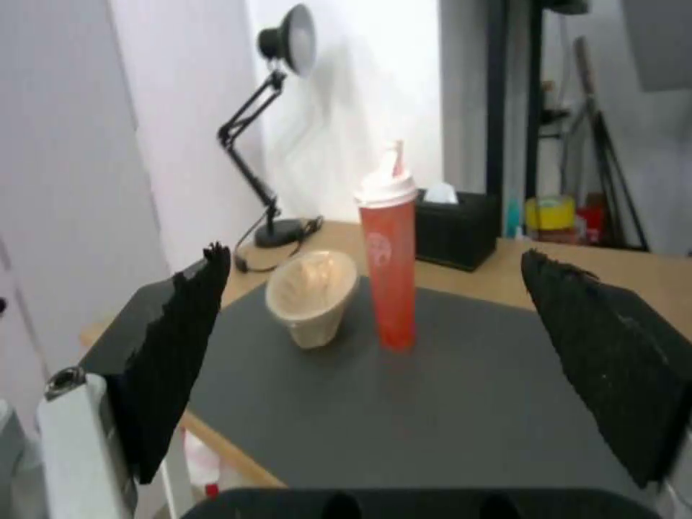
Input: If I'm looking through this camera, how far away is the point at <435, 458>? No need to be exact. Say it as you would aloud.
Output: thirty-seven centimetres
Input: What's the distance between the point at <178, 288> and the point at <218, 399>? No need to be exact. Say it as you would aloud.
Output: forty-five centimetres
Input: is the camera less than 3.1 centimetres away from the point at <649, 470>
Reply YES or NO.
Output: NO
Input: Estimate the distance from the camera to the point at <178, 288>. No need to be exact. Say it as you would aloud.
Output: nine centimetres
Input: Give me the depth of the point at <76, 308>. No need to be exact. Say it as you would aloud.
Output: one hundred seven centimetres
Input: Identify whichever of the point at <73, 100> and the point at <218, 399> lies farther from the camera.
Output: the point at <73, 100>
